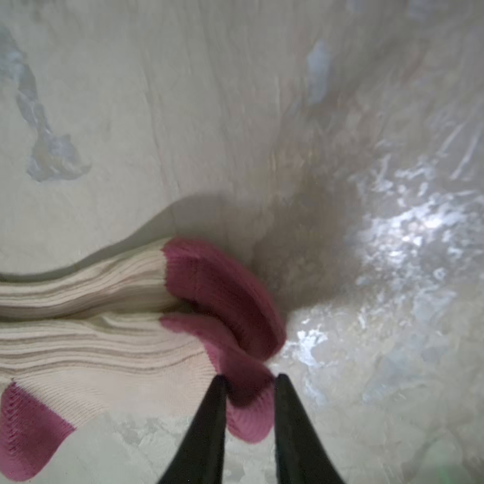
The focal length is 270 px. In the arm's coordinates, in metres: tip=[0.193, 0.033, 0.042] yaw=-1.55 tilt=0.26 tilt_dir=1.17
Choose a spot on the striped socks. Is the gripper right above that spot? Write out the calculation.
Striped socks: pixel (57, 335)
Spot straight below the gripper: (258, 370)
Offset right in the picture ≈ -0.118 m
Offset up in the picture ≈ -0.020 m, ignoring height (the point only appears above the landing spot because of the viewpoint)
Picture right, in the arm's axes = (cos(yaw), sin(yaw)) = (cos(-1.55), sin(-1.55)) = (0.021, -1.000)
Picture up, in the arm's axes = (-sin(yaw), cos(yaw)) = (1.000, 0.021)
Move = offset right × picture right + offset up × picture up = -0.118 × (0.021, -1.000) + (-0.020) × (1.000, 0.021) = (-0.022, 0.118) m
Target = tip + move = (0.193, 0.033) + (-0.022, 0.118) = (0.171, 0.151) m
Distance to move = √((-0.022)² + 0.118²) = 0.120 m
Lined up (within 0.02 m)? 0.120 ≥ 0.02, so no
